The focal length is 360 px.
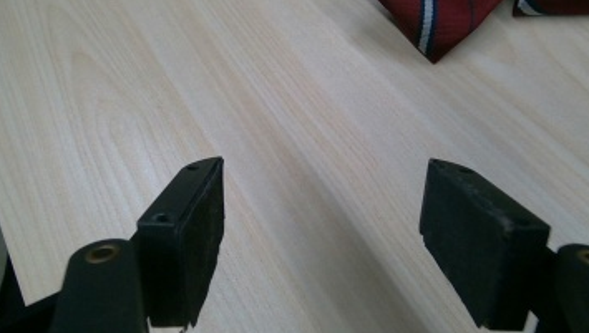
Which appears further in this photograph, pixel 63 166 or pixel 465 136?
pixel 63 166

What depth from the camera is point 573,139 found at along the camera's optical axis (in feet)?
0.48

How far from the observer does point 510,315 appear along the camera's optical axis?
7.3 centimetres

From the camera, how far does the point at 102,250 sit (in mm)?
67

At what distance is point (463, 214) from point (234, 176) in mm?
104

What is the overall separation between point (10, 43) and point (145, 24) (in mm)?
85

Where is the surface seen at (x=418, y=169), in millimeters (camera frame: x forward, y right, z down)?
(152, 52, 1)

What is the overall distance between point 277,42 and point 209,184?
0.12m

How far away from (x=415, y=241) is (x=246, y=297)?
0.235ft

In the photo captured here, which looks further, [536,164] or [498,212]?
[536,164]

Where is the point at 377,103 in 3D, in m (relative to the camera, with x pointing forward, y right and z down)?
(0.163, 0.037, -0.029)

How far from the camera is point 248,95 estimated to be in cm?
17.3

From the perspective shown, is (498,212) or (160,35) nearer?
(498,212)

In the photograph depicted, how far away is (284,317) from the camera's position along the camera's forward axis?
0.14m

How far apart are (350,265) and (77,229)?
4.95 inches

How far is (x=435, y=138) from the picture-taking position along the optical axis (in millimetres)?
155

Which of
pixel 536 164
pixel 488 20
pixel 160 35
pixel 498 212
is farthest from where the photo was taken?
pixel 160 35

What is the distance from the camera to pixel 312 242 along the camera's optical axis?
150mm

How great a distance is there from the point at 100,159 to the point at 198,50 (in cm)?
7.3

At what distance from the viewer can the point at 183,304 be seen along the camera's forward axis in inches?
2.74

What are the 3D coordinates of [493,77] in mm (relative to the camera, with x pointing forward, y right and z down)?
(159, 88, -40)

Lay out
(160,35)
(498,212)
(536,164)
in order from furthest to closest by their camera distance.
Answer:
1. (160,35)
2. (536,164)
3. (498,212)

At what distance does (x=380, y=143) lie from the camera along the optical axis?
0.517ft
